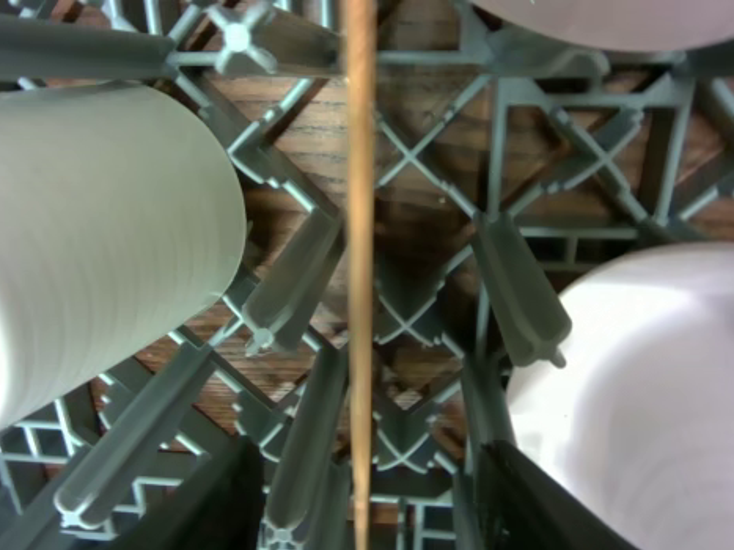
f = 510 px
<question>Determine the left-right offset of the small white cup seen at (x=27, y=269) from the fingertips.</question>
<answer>left 2 inches</answer>
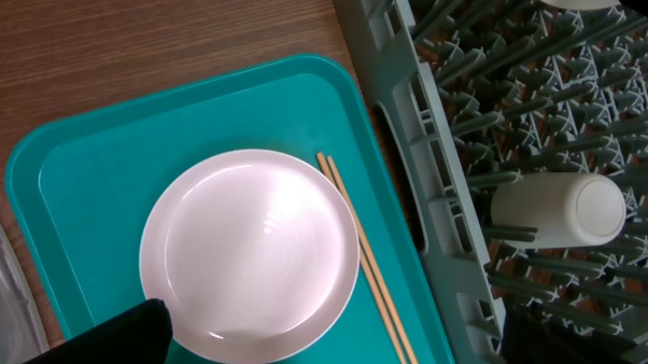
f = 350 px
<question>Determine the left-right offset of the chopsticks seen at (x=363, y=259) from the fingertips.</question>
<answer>right 1 inch</answer>
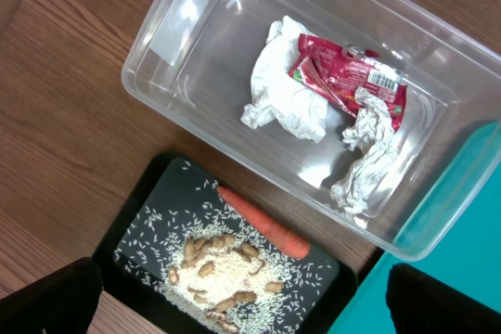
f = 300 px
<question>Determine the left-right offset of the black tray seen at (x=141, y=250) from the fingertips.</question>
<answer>left 5 inches</answer>
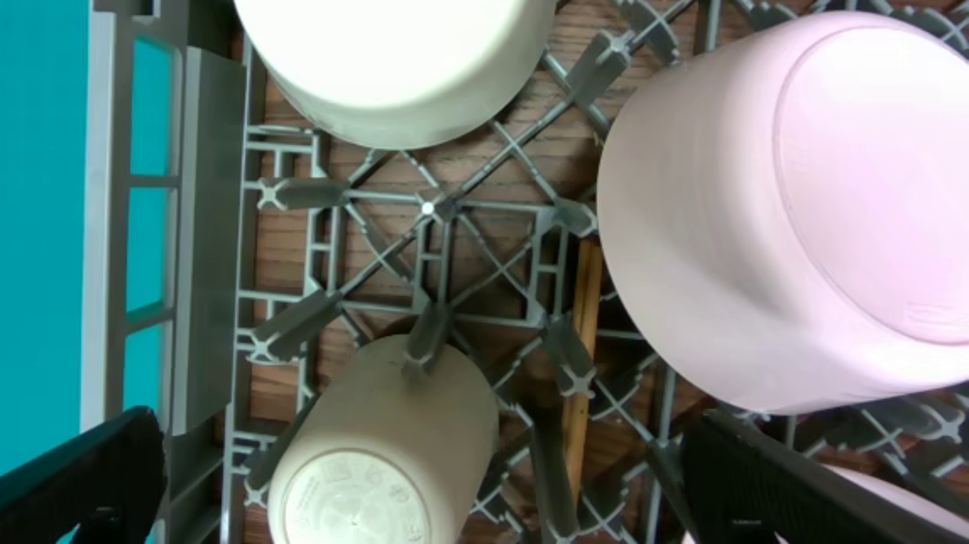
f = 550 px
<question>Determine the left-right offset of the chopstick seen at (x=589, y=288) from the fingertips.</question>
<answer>right 3 inches</answer>
